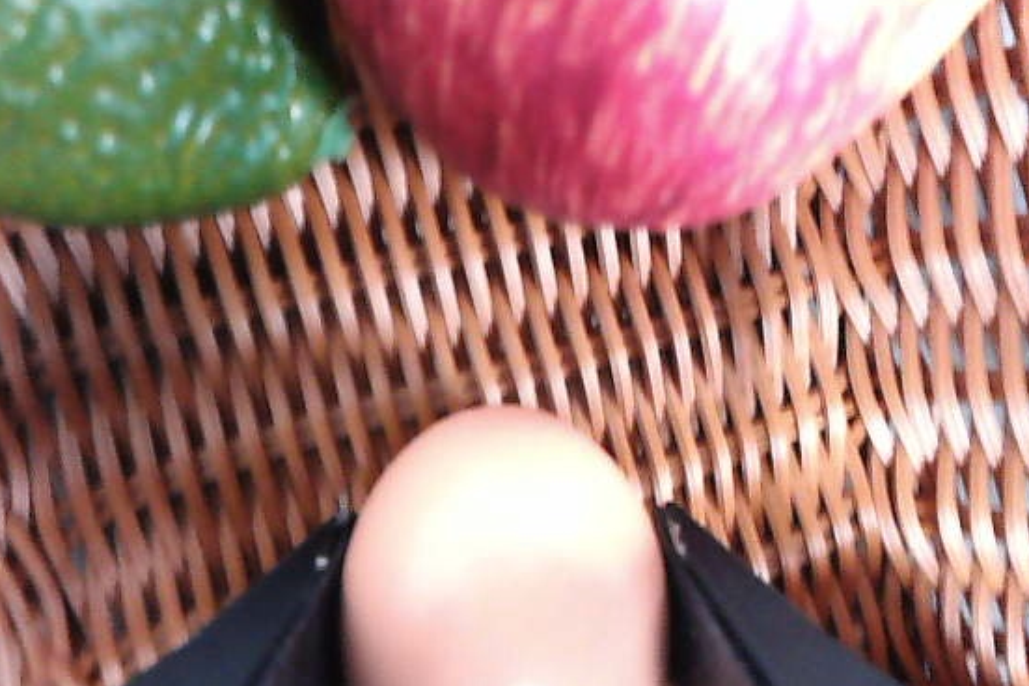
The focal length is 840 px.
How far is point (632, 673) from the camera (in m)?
0.099
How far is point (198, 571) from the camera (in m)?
0.131
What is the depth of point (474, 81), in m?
0.077
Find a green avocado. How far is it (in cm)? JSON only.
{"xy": [112, 62], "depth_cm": 8.2}
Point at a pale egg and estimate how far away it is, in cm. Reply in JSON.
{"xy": [507, 589], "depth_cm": 9.5}
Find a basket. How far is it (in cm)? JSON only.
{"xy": [843, 370], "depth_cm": 14.1}
